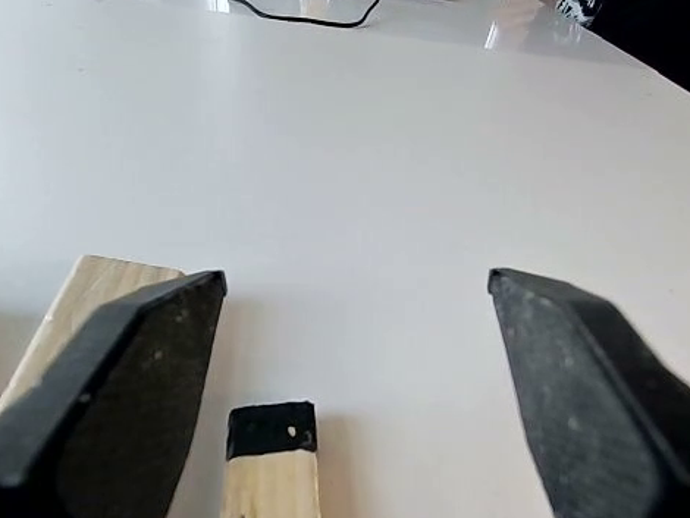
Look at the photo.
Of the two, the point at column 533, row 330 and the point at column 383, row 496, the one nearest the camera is the point at column 533, row 330.
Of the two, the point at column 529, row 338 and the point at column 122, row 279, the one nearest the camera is the point at column 529, row 338.
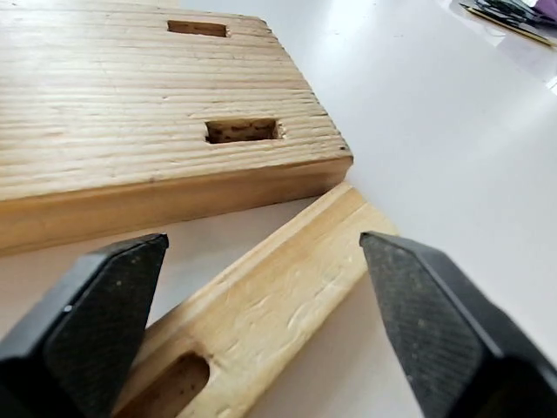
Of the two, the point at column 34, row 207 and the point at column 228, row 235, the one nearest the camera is the point at column 34, row 207.
